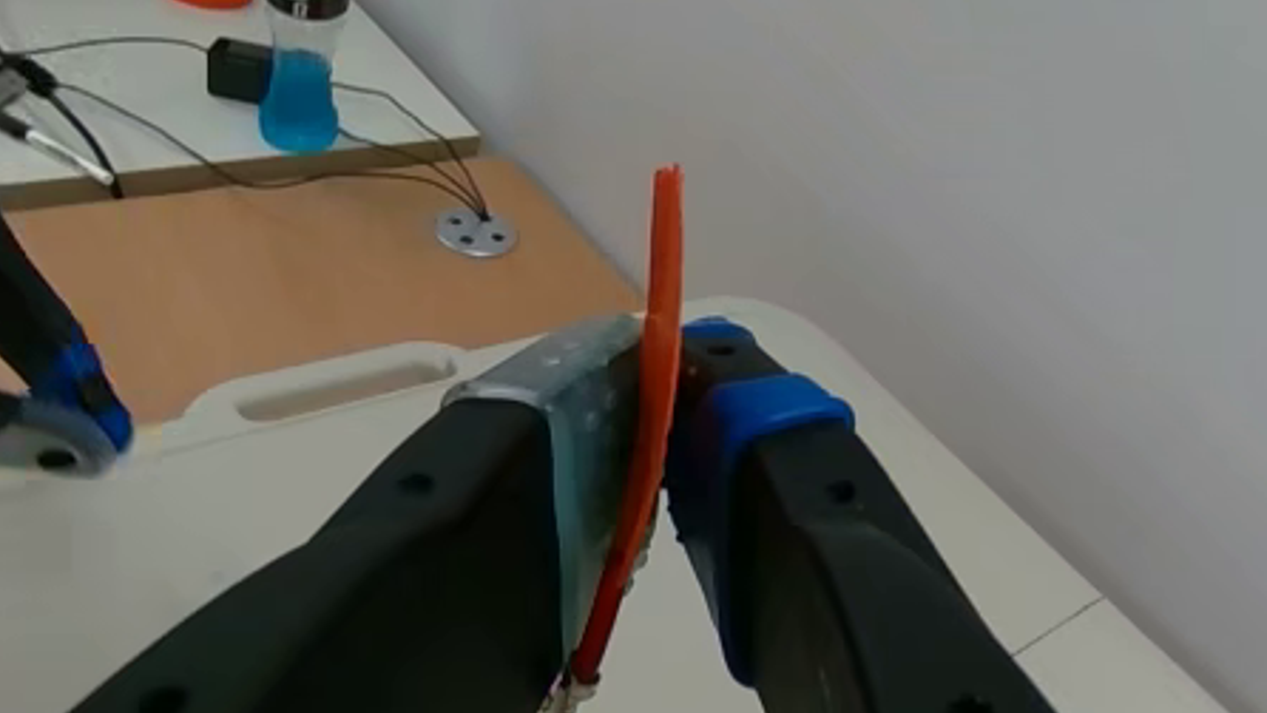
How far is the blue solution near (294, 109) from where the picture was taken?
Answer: 100.5 centimeters
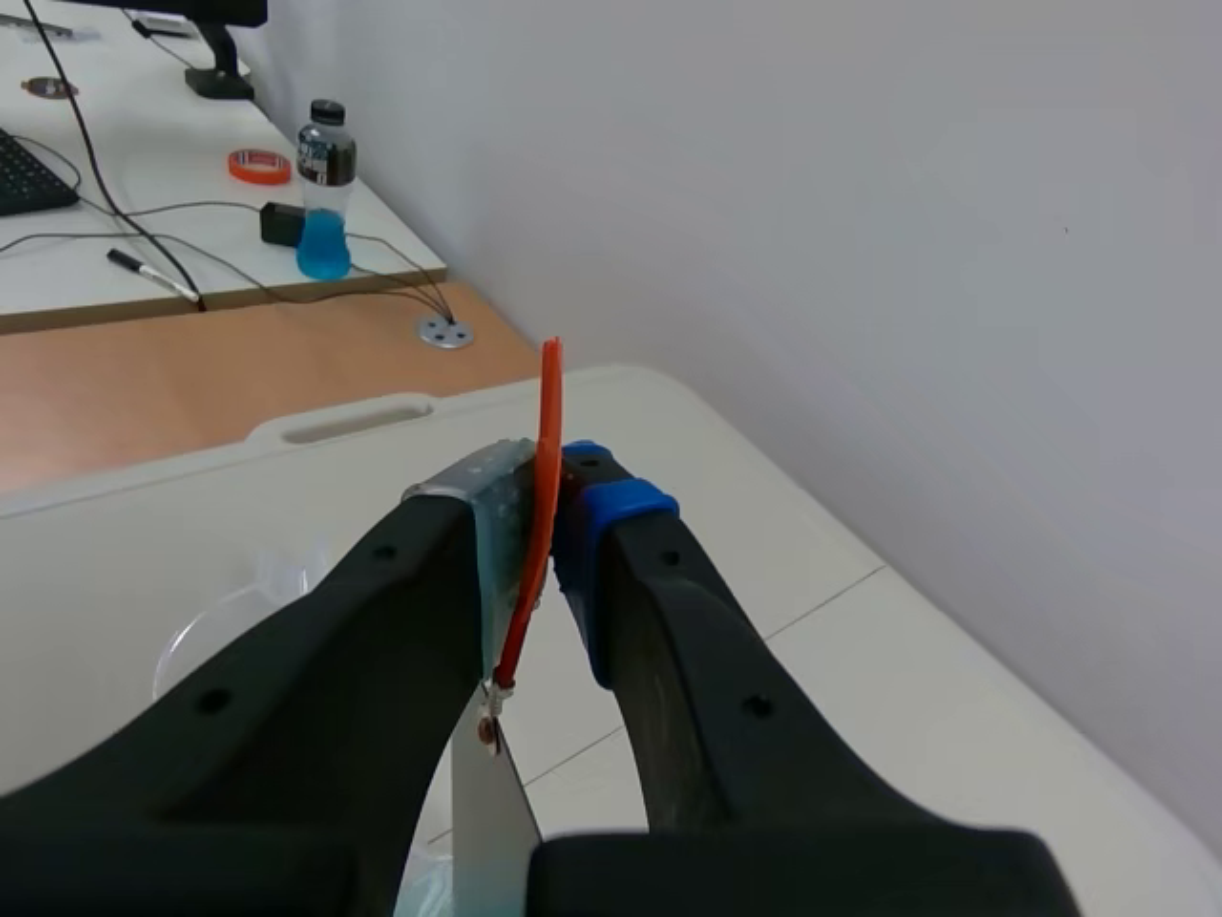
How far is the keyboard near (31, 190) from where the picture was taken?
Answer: 93.9 centimeters
